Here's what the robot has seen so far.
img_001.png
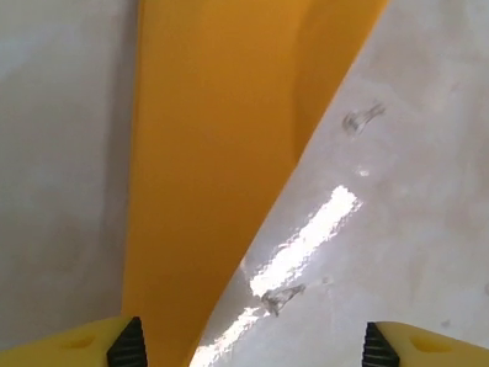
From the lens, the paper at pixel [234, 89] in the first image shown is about 11.9 centimetres away.
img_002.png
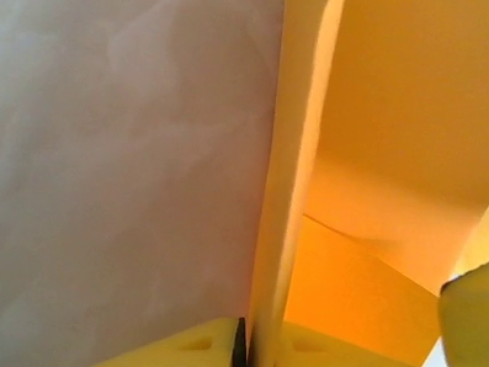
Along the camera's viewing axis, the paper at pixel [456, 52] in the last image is 11.0 centimetres out.
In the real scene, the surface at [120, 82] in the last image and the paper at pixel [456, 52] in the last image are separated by 7.6 centimetres, point to point.
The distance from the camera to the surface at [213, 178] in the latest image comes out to 9.8 centimetres.
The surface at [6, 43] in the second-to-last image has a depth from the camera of 10.1 centimetres.
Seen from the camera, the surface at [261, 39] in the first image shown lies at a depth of 12.0 centimetres.
